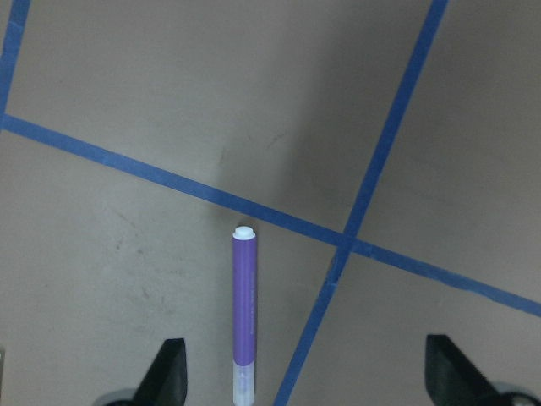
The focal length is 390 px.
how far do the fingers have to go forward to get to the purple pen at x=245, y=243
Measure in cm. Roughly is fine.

10 cm.

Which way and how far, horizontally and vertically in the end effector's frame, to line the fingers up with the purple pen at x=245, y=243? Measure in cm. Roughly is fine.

3 cm to the left, then 2 cm up.

